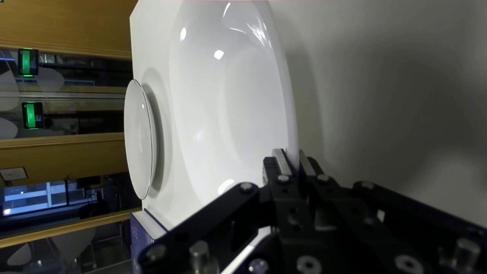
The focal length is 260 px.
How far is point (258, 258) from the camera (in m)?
0.080
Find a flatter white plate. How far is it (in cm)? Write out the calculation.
Pixel: (139, 125)
Endpoints: (137, 81), (144, 197)
Size in the image = sqrt((144 - 137)**2 + (197 - 81)**2) = 116 px
Physical size ~ 24.1 cm
Depth = focal length * physical size / size in the image = 260 * 24.1 / 116 = 54.0 cm
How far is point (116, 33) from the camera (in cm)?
306.6
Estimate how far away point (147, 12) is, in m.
0.526
